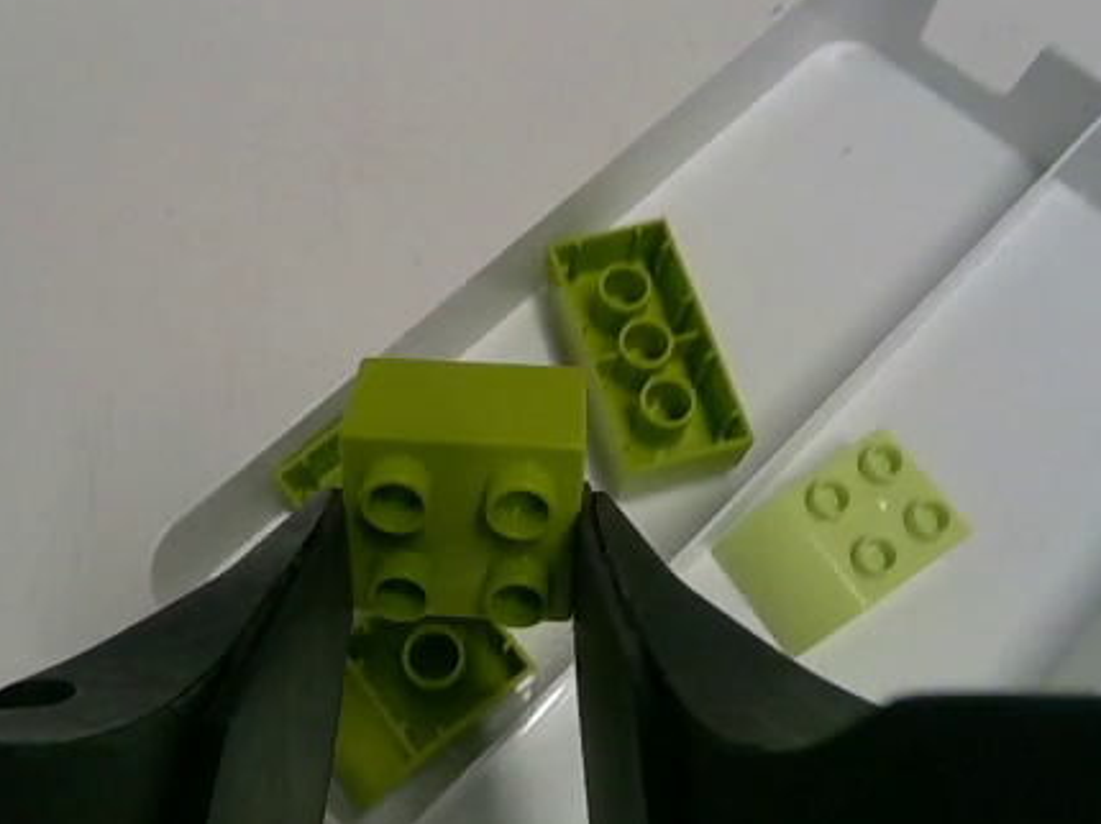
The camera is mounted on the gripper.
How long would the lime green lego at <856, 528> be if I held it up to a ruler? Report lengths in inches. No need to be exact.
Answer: 2
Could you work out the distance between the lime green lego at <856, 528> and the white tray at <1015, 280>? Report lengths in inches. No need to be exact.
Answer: 4
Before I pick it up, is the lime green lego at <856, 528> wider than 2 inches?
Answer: no
